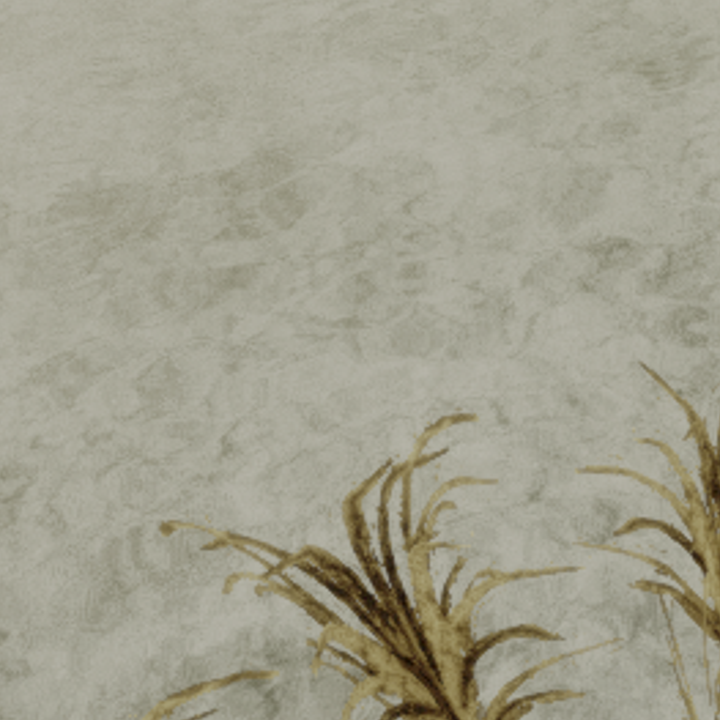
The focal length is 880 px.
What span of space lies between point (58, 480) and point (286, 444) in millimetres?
1170

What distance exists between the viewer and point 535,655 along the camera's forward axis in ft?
10.9

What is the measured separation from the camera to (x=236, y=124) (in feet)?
21.1

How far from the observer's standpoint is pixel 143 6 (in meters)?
8.31

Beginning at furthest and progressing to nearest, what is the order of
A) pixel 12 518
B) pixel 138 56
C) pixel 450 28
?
pixel 138 56, pixel 450 28, pixel 12 518

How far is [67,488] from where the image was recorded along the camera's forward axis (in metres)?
4.65

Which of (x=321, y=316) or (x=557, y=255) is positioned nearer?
(x=557, y=255)

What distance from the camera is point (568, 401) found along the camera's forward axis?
394 centimetres

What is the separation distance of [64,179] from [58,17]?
2979mm

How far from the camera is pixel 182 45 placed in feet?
24.7

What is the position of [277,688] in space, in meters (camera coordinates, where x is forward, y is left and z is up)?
(3.61, 0.27, -1.21)

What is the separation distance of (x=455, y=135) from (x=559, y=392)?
2243 mm

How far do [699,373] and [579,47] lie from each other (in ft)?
9.74

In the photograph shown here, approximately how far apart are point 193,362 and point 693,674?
9.76ft

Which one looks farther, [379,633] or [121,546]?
[121,546]

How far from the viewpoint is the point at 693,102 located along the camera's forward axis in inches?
196

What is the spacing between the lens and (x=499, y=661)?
3.35m

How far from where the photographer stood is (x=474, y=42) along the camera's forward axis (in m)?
6.19

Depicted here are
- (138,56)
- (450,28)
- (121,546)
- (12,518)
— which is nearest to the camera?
(121,546)

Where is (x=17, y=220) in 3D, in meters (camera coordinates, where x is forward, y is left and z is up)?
(6.44, 2.30, 1.01)

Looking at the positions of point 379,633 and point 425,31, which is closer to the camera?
point 379,633

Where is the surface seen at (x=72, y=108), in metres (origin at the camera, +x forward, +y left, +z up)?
(7.34, 2.27, 2.08)

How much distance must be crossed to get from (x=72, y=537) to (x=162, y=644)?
2.67ft
